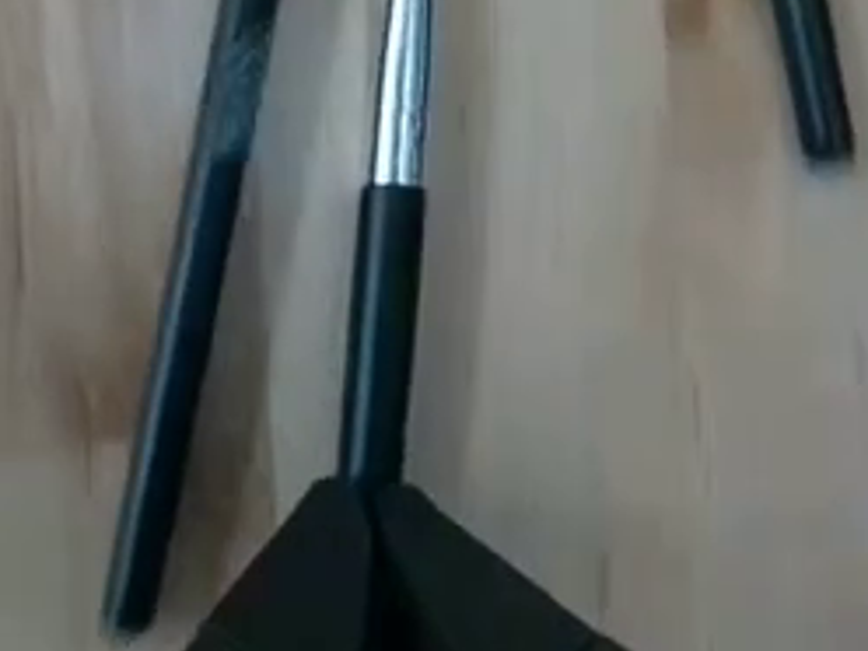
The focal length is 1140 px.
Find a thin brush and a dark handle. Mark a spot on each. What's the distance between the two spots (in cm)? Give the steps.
Thin brush: pixel (383, 320), depth ≈ 7.5 cm
Dark handle: pixel (390, 225), depth ≈ 7.5 cm
Offset in the image plane ≈ 0.6 cm
Depth offset = 7.5 - 7.5 = 0.0 cm
Total distance = √(offset in the image plane² + depth offset²) = √(0.6² + 0.0²) = 0.6 cm
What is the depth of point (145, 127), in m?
0.073
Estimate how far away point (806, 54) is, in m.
0.075
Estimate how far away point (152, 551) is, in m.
0.072
